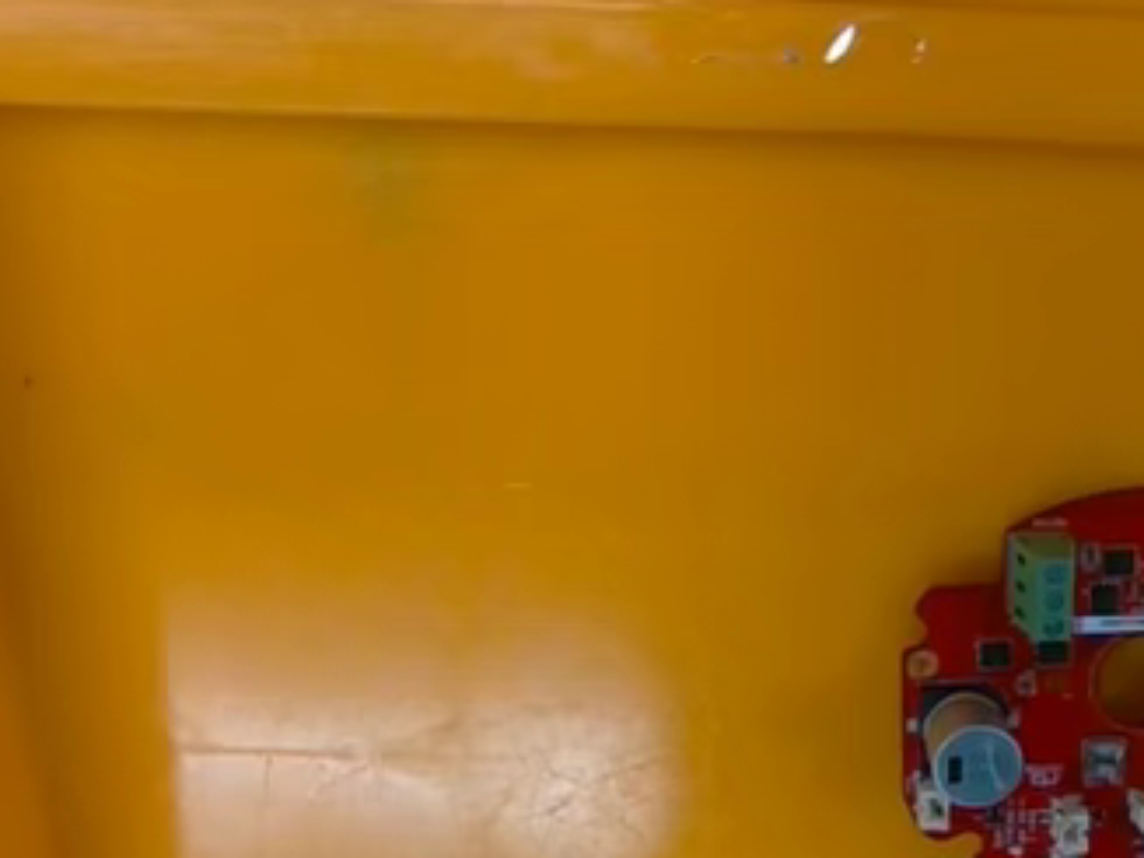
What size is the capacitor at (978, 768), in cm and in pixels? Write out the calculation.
Physical span ≈ 2.0 cm
Endpoints: (960, 696), (988, 808)
Span in pixels = √((988 - 960)² + (808 - 696)²) = 115 px
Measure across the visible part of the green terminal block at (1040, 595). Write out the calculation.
Physical span ≈ 2.0 cm
Endpoints: (1040, 530), (1040, 639)
Span in pixels = 639 - 530 = 109 px
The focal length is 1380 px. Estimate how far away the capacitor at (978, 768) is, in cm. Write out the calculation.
Depth = focal length · physical span / span in pixels = 1380 · 2.0 / 115 = 24.0 cm
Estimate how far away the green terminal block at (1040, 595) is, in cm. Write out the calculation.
Depth = focal length · physical span / span in pixels = 1380 · 2.0 / 109 = 25.3 cm
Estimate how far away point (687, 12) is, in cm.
15.5
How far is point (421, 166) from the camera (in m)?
0.22
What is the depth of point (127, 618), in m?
0.26
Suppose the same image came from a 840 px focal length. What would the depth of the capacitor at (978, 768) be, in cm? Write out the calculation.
Depth = focal length · physical span / span in pixels = 840 · 2.0 / 115 = 14.6 cm
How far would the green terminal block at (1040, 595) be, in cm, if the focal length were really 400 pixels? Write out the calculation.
Depth = focal length · physical span / span in pixels = 400 · 2.0 / 109 = 7.3 cm
